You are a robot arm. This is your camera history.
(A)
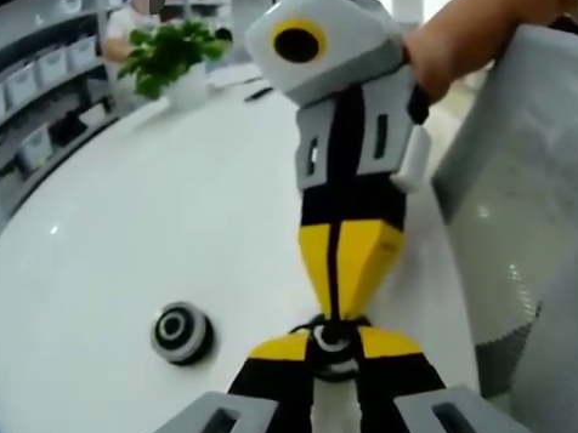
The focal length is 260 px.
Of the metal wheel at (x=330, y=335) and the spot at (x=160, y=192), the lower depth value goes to the metal wheel at (x=330, y=335).
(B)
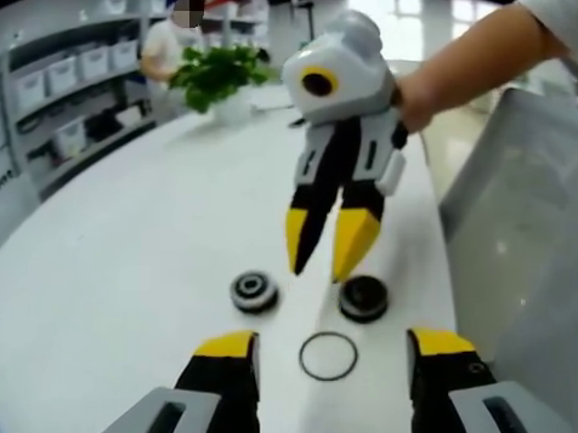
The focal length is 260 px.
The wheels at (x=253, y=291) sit 8.5 inches from the camera.
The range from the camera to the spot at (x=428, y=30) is 127.6 inches.
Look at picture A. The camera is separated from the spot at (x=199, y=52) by 24.3 inches.
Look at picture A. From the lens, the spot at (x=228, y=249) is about 8.3 inches away.
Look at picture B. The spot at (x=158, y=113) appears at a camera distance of 84.8 inches.
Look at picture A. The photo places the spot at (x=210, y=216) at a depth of 9.9 inches.
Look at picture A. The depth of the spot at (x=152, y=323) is 5.7 inches.
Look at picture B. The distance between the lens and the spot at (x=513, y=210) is 7.3 inches.
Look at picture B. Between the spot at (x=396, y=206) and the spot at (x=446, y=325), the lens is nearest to the spot at (x=446, y=325).
